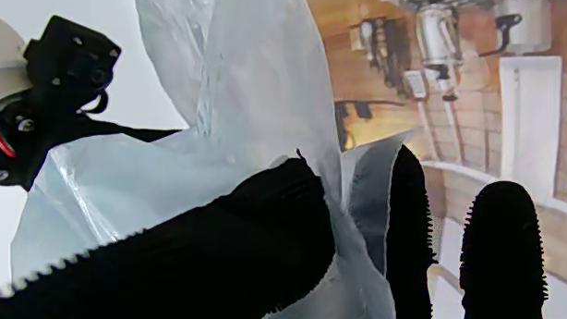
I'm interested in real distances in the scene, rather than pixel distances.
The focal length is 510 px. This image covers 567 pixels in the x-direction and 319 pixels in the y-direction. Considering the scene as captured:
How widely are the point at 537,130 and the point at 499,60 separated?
10.9 centimetres

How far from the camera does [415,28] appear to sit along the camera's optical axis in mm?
771

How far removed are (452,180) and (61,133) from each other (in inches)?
24.47

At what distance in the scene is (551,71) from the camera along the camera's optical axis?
21.80 inches

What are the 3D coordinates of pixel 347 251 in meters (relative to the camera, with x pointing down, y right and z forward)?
(0.021, 0.014, 0.111)

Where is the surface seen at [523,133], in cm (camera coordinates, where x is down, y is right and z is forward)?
(-3.6, 31.0, 61.9)

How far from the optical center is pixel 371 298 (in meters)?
0.110

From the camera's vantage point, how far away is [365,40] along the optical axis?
0.894m

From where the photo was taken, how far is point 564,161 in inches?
21.54

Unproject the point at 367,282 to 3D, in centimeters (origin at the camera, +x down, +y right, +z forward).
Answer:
(2.8, 1.9, 11.1)

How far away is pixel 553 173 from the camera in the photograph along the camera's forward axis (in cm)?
56.7

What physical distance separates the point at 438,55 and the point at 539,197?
26.6 centimetres

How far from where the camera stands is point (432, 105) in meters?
0.794

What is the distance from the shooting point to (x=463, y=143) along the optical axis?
758 mm

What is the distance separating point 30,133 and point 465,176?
24.03 inches

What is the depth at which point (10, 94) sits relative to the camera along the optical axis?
335 mm
